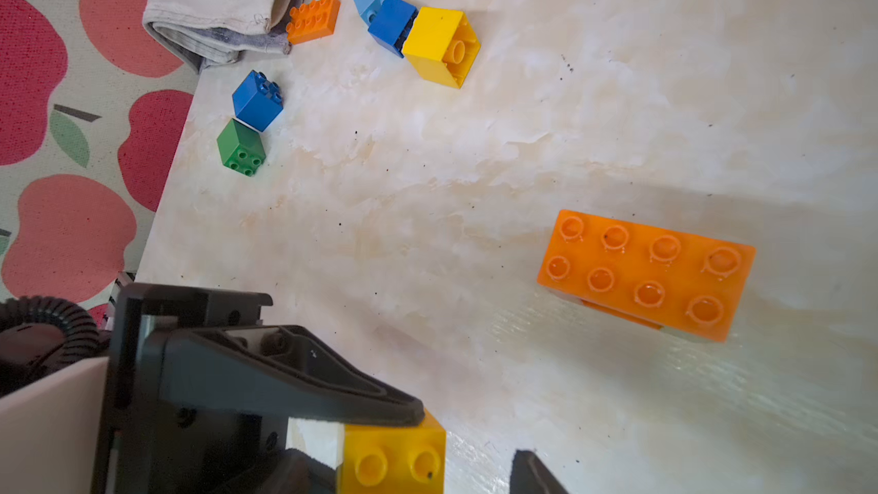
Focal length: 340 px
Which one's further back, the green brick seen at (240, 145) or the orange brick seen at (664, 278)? the green brick
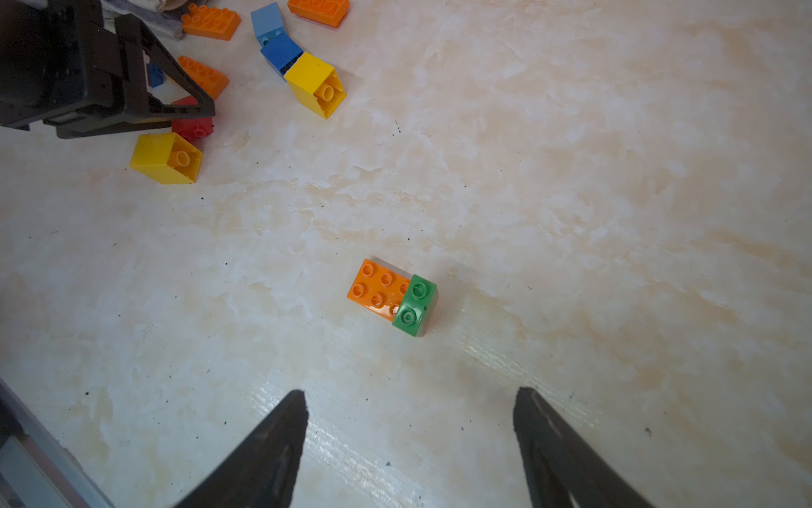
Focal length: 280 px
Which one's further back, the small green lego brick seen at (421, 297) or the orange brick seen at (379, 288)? the orange brick
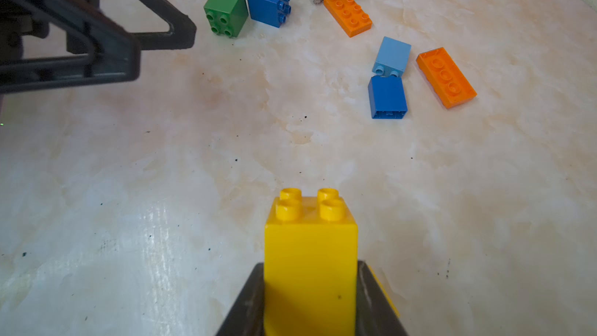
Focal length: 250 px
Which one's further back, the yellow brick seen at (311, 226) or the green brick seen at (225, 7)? the green brick
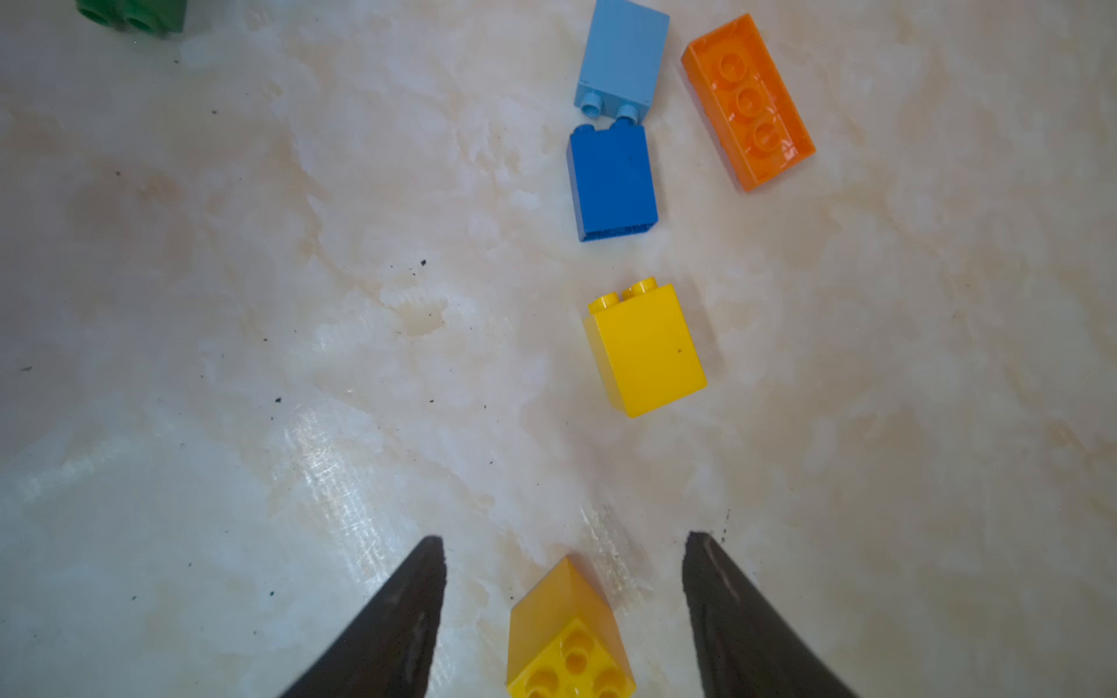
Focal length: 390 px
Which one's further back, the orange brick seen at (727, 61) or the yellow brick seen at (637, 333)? the orange brick
